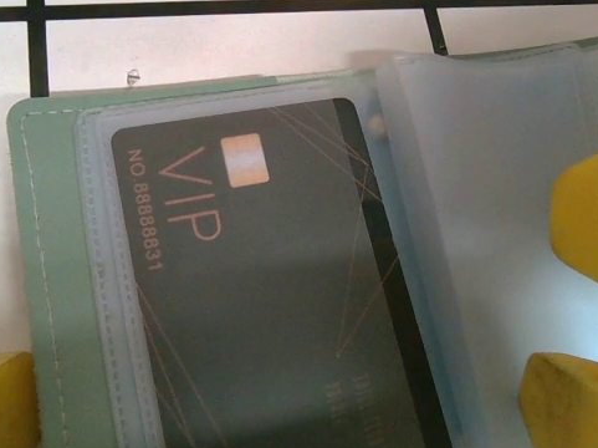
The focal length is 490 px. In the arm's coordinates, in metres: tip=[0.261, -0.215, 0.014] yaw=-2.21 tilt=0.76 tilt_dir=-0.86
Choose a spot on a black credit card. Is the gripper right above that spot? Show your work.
Black credit card: at (292, 377)
Spot straight below the gripper: (279, 376)
Gap right in the picture ≈ 0.003 m
Gap up in the picture ≈ 0.000 m
Picture right, in the arm's axes = (cos(yaw), sin(yaw)) = (cos(-2.21), sin(-2.21)) = (-0.597, -0.803)
Picture up, in the arm's axes = (-sin(yaw), cos(yaw)) = (0.803, -0.597)
Move = gap right * picture right + gap up * picture up = 0.003 * (-0.597, -0.803) + 0.000 * (0.803, -0.597) = (-0.002, -0.002) m
New position = tip + move = (0.261, -0.215) + (-0.002, -0.002) = (0.259, -0.217) m
Length of the move = sqrt((-0.002)^2 + (-0.002)^2) = 0.003 m
Lined up (within 0.02 m)? 0.003 < 0.02, so yes
